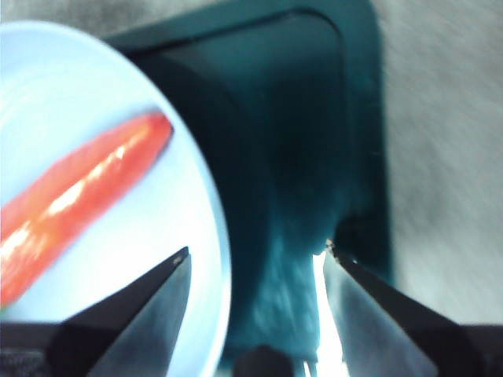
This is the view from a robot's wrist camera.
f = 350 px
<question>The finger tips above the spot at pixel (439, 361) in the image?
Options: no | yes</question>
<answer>yes</answer>
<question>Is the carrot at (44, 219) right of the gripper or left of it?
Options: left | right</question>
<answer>left</answer>
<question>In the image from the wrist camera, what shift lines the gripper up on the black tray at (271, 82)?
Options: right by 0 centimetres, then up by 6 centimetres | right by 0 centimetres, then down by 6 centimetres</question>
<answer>right by 0 centimetres, then up by 6 centimetres</answer>
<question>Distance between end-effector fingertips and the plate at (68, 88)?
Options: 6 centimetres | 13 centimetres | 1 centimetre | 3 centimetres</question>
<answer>13 centimetres</answer>
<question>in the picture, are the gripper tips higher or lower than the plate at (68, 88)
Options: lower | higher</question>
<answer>lower</answer>
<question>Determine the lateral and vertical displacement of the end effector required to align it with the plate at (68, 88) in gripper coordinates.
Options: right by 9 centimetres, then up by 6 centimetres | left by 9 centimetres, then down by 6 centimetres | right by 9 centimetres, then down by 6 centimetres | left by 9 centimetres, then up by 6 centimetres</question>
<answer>left by 9 centimetres, then up by 6 centimetres</answer>
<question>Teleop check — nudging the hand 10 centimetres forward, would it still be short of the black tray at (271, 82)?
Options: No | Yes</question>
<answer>No</answer>
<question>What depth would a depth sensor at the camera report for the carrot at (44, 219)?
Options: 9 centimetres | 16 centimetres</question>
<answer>16 centimetres</answer>
